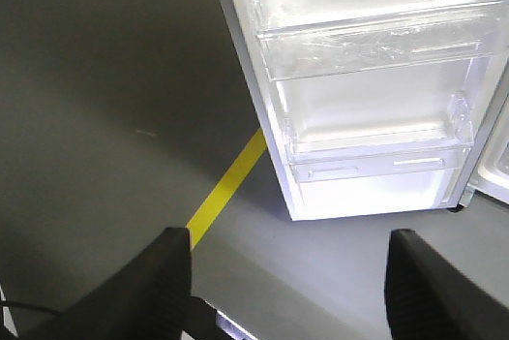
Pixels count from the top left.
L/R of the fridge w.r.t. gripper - Right
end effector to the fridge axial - 41.9 cm
